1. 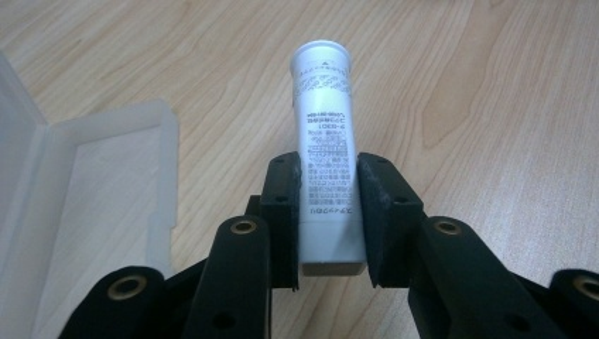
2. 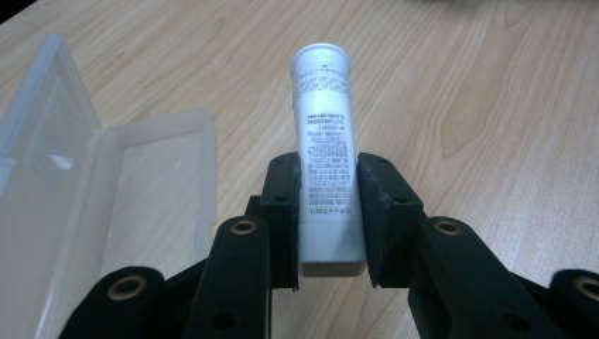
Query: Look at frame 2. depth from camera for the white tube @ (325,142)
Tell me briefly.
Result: The distance from the camera to the white tube @ (325,142) is 0.105m.
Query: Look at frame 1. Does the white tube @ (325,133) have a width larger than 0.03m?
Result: no
